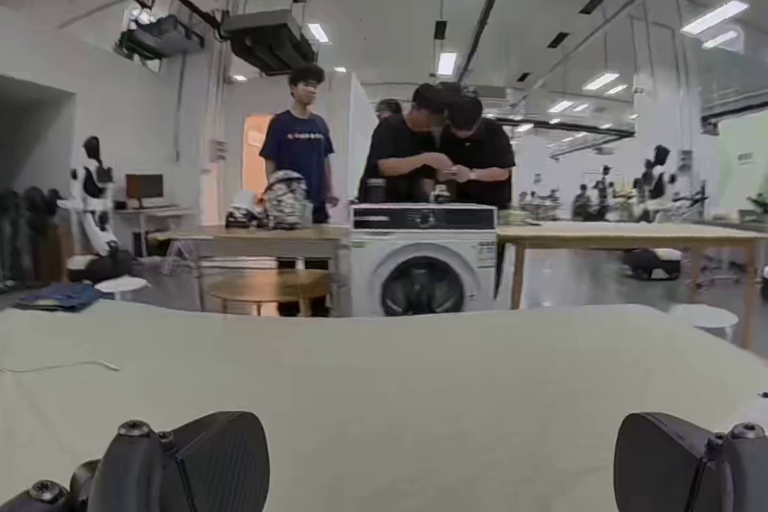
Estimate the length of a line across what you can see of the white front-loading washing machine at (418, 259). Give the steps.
Actual size ≈ 58.3 cm
Edge pixels: (350, 259), (495, 259)
Size in the image = 495 − 350 = 145 px
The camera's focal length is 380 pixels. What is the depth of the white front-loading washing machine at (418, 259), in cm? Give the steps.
Depth = focal length × actual size / size in the image = 380 × 58.3 / 145 = 152.8 cm
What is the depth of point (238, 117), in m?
5.92
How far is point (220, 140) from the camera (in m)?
5.73
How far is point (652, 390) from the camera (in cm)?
54.3
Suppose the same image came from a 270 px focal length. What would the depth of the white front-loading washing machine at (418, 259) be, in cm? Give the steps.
Depth = focal length × actual size / size in the image = 270 × 58.3 / 145 = 108.6 cm
